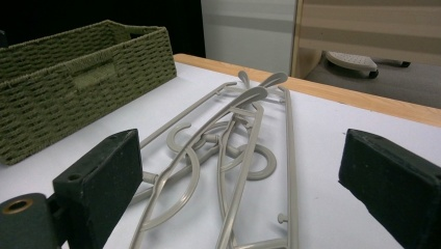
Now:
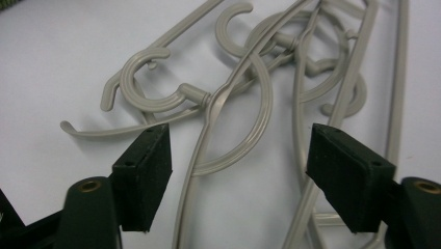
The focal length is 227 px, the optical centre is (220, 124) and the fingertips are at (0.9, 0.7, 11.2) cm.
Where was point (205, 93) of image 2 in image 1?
[154, 175]
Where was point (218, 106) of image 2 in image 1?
[163, 181]
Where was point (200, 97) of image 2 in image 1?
[151, 178]
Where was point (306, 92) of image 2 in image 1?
[225, 165]
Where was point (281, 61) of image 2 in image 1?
[211, 151]
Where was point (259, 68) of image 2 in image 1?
[191, 156]
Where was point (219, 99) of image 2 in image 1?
[163, 177]
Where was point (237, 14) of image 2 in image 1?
[181, 129]
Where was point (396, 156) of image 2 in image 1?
[296, 201]
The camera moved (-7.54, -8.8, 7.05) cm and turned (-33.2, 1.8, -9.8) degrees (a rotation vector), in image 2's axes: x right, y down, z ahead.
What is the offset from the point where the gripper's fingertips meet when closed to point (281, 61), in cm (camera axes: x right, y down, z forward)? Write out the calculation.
In image 1: (211, 151)
Lens distortion: small
Without the rotation = (211, 151) rotated by (33.2, -1.8, 9.8) degrees = (210, 9)
Shift in x = 210 - 281 = -71 px
Pixels from centre = 210 - 220 = -10 px
Depth = (focal length * move right - pixels from centre * move ahead) / shift = (227 * (-7.54) - (-10) * 7.05) / (-71) = (-1711.58 - (-70.5)) / (-71) = -1641.08 / (-71) = 23.1 cm
Right of the camera = (x - centre x) * depth / focal length = (281 - 220) * 23.1 / 227 = 6.2 cm
Down from the camera = (y - centre y) * depth / focal length = (61 - 124) * 23.1 / 227 = -6.4 cm
From the fingertips = (right, down, depth) - fingertips = (6.2, -6.4, 23.1) - (0.9, 0.7, 11.2) = (5.3, -7.1, 11.9) cm
Is that point where the fingertips would close? no
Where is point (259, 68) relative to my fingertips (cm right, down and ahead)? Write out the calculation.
In image 1: (191, 156)
Lens distortion: small
Without the rotation = (191, 156) rotated by (33.2, -1.8, 9.8) degrees = (187, 11)
Shift in x = 187 - 259 = -72 px
Pixels from centre = 187 - 220 = -33 px
Depth = (focal length * move right - pixels from centre * move ahead) / shift = (227 * (-7.54) - (-33) * 7.05) / (-72) = (-1711.58 - (-232.65)) / (-72) = -1478.93 / (-72) = 20.5 cm
Right of the camera = (x - centre x) * depth / focal length = (259 - 220) * 20.5 / 227 = 3.5 cm
Down from the camera = (y - centre y) * depth / focal length = (68 - 124) * 20.5 / 227 = -5.1 cm
From the fingertips = (right, down, depth) - fingertips = (3.5, -5.1, 20.5) - (0.9, 0.7, 11.2) = (2.6, -5.8, 9.3) cm
Is that point where the fingertips would close? no
